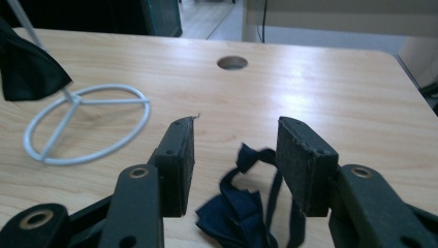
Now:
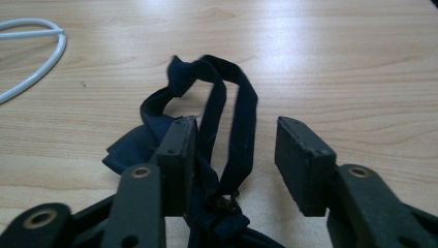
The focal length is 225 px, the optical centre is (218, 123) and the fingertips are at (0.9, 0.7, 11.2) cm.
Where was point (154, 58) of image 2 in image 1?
[220, 134]
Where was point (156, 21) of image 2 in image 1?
[219, 101]
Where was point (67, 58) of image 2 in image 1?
[151, 123]
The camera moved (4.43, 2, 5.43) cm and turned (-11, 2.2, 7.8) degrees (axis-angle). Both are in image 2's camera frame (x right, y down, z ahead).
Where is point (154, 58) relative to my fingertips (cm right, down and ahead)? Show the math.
In image 1: (220, 134)
Lens distortion: small
With the camera's turn undone = (220, 134) rotated by (11, -2.2, -7.8) degrees = (210, 91)
Shift in x = 210 - 154 = 56 px
Pixels from centre = 210 - 218 = -8 px
Depth = (focal length * move right - pixels from centre * move ahead) / shift = (225 * 4.43 - (-8) * 5.43) / 56 = (996.75 - (-43.44)) / 56 = 1040.19 / 56 = 18.6 cm
Right of the camera = (x - centre x) * depth / focal length = (154 - 218) * 18.6 / 225 = -5.3 cm
Down from the camera = (y - centre y) * depth / focal length = (58 - 123) * 18.6 / 225 = -5.4 cm
Offset = (right, down, depth) - fingertips = (-5.3, -5.4, 18.6) - (0.9, 0.7, 11.2) = (-6.2, -6.1, 7.4) cm
Would the fingertips close on that exact spot? no
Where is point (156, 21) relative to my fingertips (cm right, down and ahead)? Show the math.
In image 1: (219, 101)
Lens distortion: small
With the camera's turn undone = (219, 101) rotated by (11, -2.2, -7.8) degrees = (204, 57)
Shift in x = 204 - 156 = 48 px
Pixels from centre = 204 - 218 = -14 px
Depth = (focal length * move right - pixels from centre * move ahead) / shift = (225 * 4.43 - (-14) * 5.43) / 48 = (996.75 - (-76.02)) / 48 = 1072.77 / 48 = 22.3 cm
Right of the camera = (x - centre x) * depth / focal length = (156 - 218) * 22.3 / 225 = -6.1 cm
Down from the camera = (y - centre y) * depth / focal length = (21 - 123) * 22.3 / 225 = -10.1 cm
Offset = (right, down, depth) - fingertips = (-6.1, -10.1, 22.3) - (0.9, 0.7, 11.2) = (-7.0, -10.8, 11.1) cm
Would the fingertips close on that exact spot? no
